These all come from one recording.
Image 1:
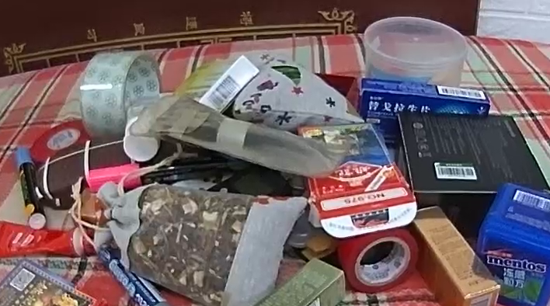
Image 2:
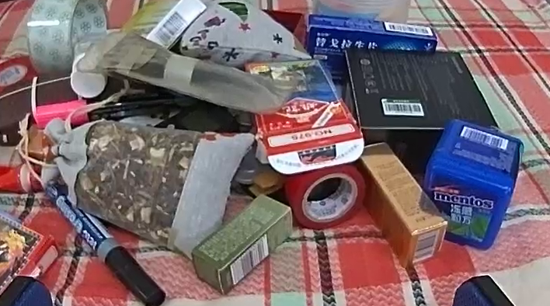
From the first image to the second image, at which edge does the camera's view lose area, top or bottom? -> top
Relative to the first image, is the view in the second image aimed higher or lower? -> lower
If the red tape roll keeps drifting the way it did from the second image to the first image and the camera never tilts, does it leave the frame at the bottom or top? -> bottom
